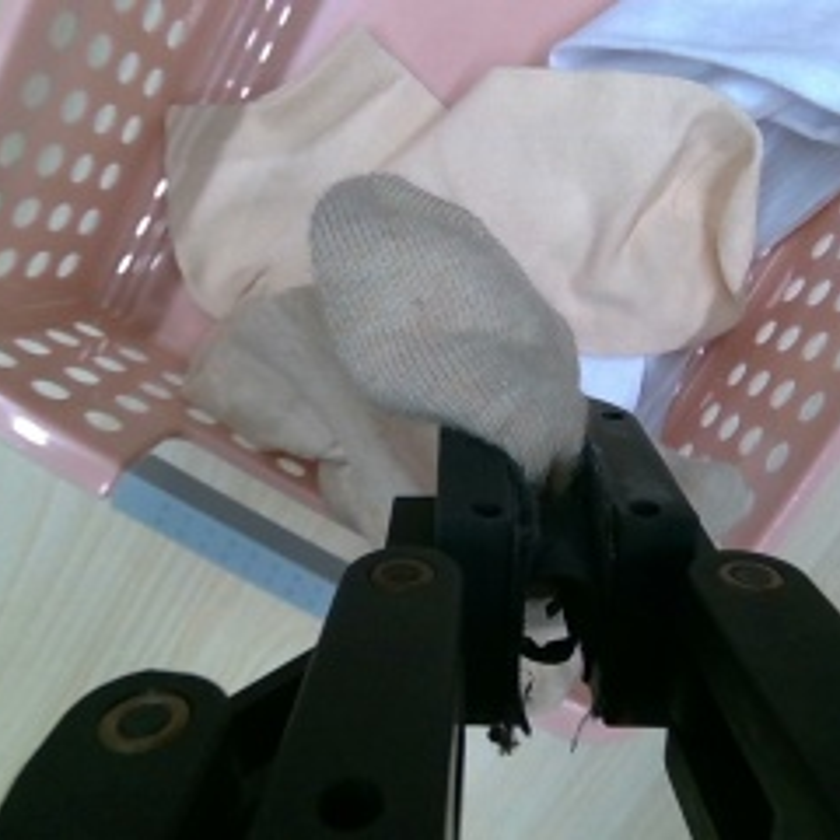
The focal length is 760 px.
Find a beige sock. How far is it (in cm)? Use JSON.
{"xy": [260, 152], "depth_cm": 23.4}
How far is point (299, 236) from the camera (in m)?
0.242
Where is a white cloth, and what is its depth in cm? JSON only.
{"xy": [827, 64], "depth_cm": 20.2}
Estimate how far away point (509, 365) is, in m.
0.104
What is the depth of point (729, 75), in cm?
20.8
